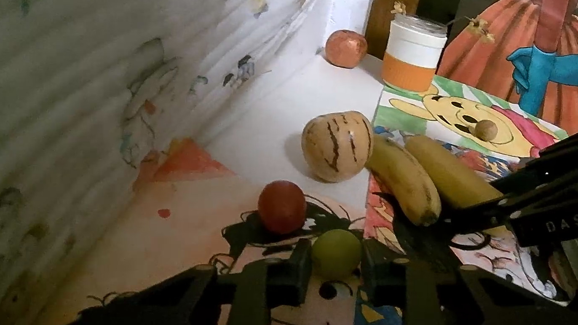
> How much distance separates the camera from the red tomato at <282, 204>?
17.3 cm
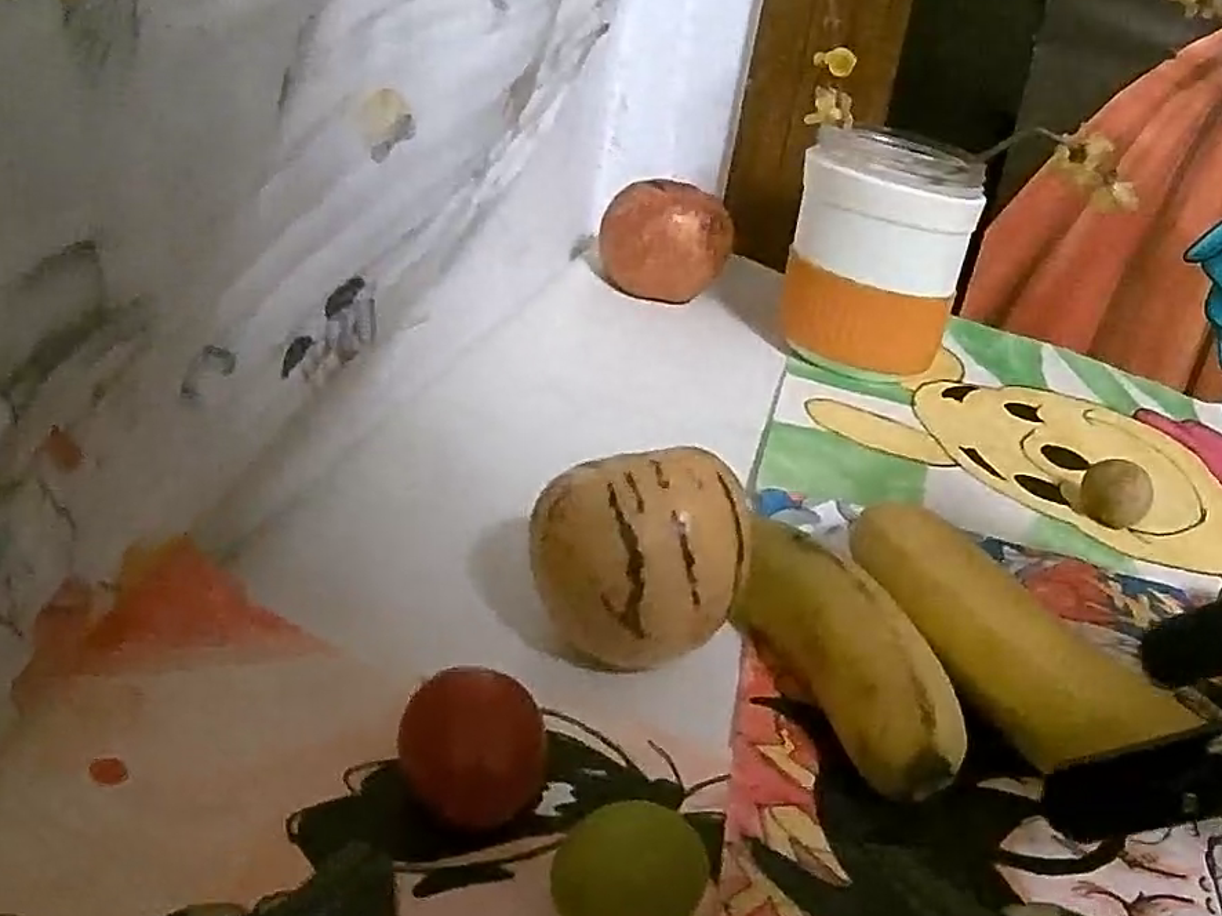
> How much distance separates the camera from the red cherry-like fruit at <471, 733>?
18.6 cm
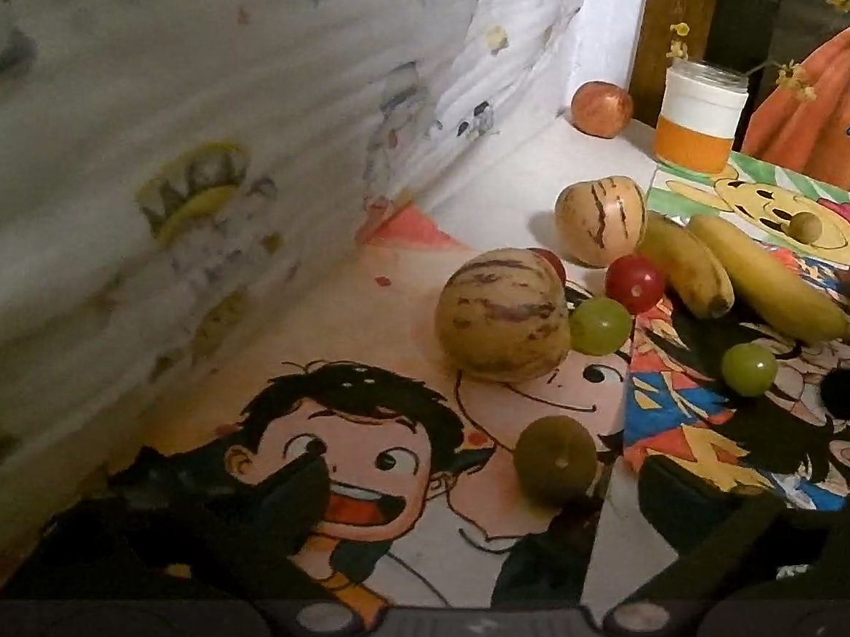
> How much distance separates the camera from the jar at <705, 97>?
43.7 cm
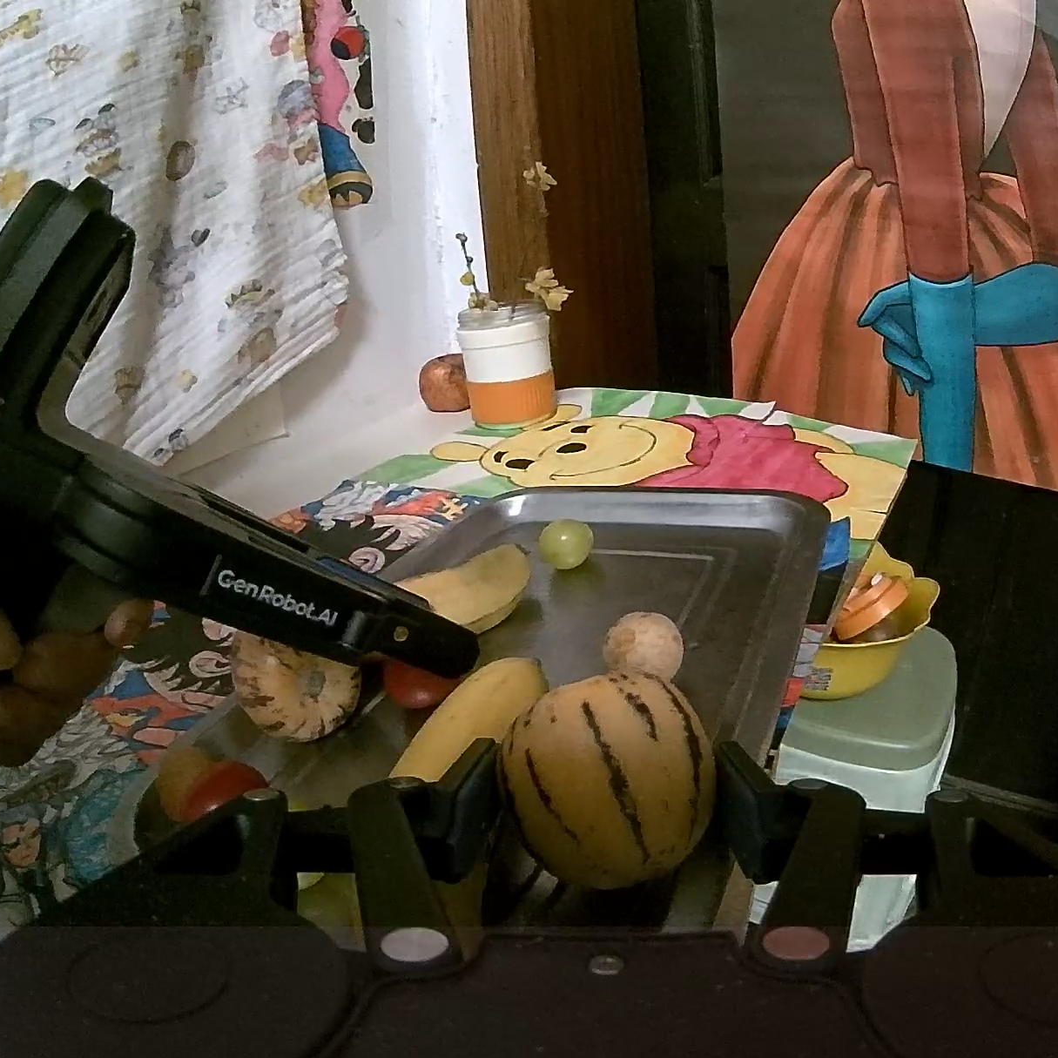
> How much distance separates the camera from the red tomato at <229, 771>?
17.7 cm
